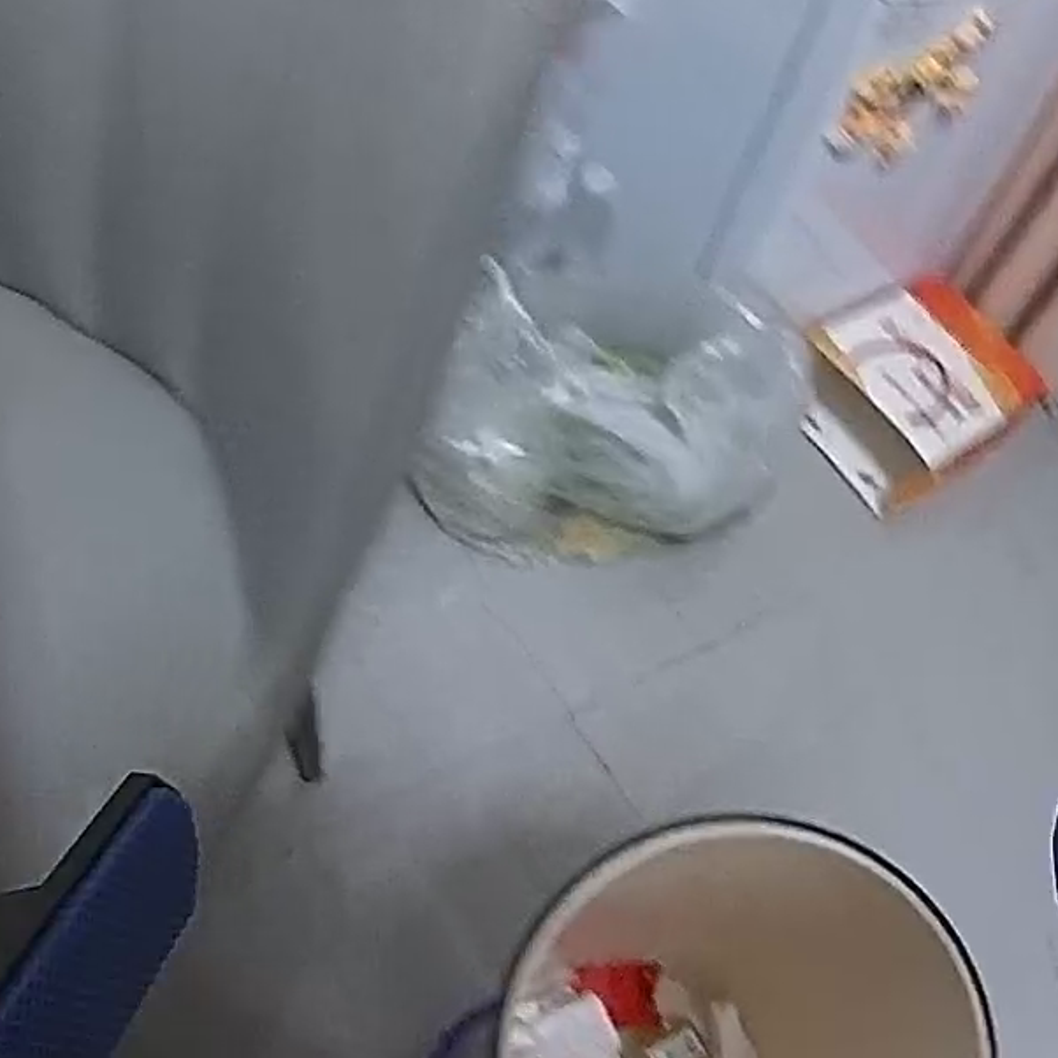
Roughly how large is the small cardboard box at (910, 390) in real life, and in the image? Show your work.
Physical span: about 22.3 cm
Endpoints: (841, 311), (972, 461)
Span in the image = sqrt((972 - 841)^2 + (461 - 311)^2) = 199 px
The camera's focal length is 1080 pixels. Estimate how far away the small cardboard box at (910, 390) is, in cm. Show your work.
Depth = focal length * physical span / span in the image = 1080 * 22.3 / 199 = 121.0 cm
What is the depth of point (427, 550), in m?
1.004
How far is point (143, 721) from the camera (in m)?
0.409
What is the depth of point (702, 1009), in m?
0.622
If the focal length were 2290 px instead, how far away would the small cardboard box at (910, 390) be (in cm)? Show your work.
Depth = focal length * physical span / span in the image = 2290 * 22.3 / 199 = 256.6 cm
